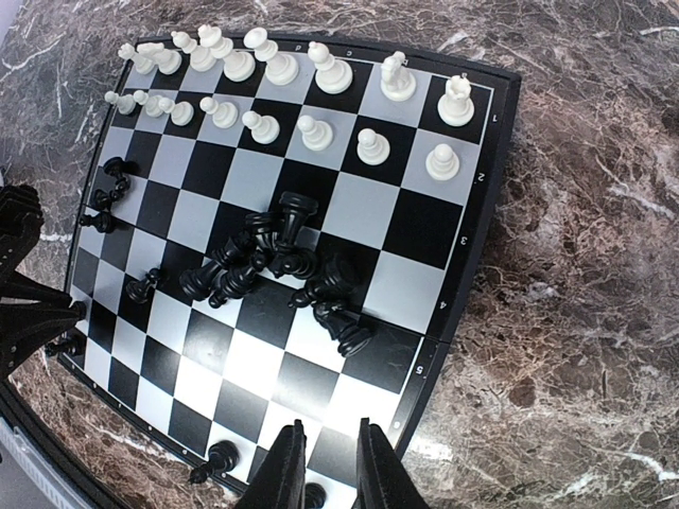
Measured from the camera, the surface at [27, 353] is eighteen centimetres away.
From the viewpoint of this photo, the surface at [225, 24] is twenty-two centimetres away.
As the crow flies, the surface at [225, 24] to the surface at [27, 353] is twenty-seven centimetres.
Looking at the surface at [321, 189] and the surface at [119, 329], what sits nearer the lens is the surface at [321, 189].
The distance from the camera to the surface at [222, 439] is twenty centimetres.
Along the camera's viewing axis, the surface at [420, 19] is nineteen centimetres out.
The surface at [193, 231] lies at roughly twenty centimetres from the camera.
